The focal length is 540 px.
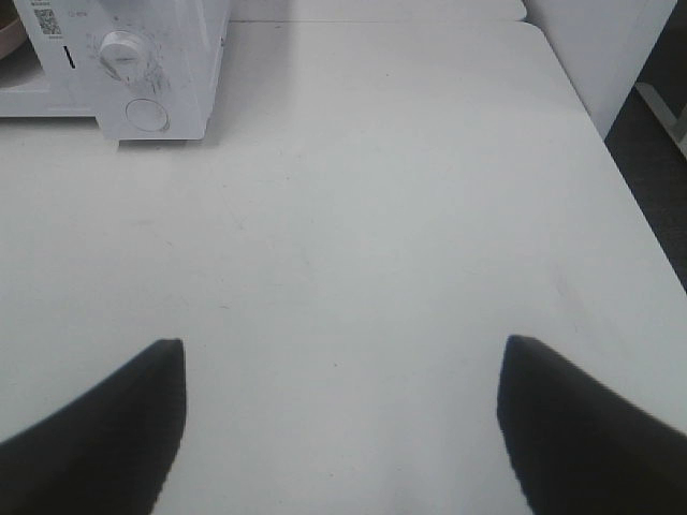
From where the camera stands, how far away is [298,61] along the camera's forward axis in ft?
2.05

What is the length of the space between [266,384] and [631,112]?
1832 mm

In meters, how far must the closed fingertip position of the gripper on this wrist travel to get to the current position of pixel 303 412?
0.26

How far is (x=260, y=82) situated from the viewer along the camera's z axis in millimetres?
597

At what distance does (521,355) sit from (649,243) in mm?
424

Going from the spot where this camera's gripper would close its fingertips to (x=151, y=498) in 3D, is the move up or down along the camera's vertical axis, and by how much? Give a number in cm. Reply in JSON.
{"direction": "down", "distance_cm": 1.8}

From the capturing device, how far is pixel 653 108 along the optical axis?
5.909 ft

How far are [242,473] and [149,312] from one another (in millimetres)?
141

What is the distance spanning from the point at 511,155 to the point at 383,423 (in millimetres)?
305

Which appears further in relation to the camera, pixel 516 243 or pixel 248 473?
pixel 516 243

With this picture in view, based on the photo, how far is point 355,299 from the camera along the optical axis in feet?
1.36

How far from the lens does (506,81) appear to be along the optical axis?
613mm

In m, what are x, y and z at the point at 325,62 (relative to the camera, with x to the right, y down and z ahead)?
(-0.020, -0.202, 0.626)

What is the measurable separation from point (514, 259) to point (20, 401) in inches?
14.90

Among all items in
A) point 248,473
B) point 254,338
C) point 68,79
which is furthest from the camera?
point 68,79

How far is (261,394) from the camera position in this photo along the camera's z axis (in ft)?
1.20

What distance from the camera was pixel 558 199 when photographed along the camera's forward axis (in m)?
0.49

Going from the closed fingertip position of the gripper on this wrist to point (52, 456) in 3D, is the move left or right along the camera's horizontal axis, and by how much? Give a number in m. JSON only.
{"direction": "left", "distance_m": 0.039}

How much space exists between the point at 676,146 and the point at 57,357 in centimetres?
185.0

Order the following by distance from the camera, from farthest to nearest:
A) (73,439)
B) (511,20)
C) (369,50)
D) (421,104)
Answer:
(511,20)
(369,50)
(421,104)
(73,439)

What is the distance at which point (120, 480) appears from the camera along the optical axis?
8.7 centimetres

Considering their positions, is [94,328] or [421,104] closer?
[94,328]

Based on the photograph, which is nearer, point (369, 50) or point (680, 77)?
point (369, 50)

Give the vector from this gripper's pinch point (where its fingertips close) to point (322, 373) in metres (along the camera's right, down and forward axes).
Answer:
(-0.015, 0.065, 0.256)

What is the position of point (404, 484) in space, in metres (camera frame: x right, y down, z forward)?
(0.037, 0.152, 0.331)

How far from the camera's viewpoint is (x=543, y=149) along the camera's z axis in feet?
1.77

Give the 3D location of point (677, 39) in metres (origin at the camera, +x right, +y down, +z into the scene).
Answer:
(1.298, -0.766, 2.098)
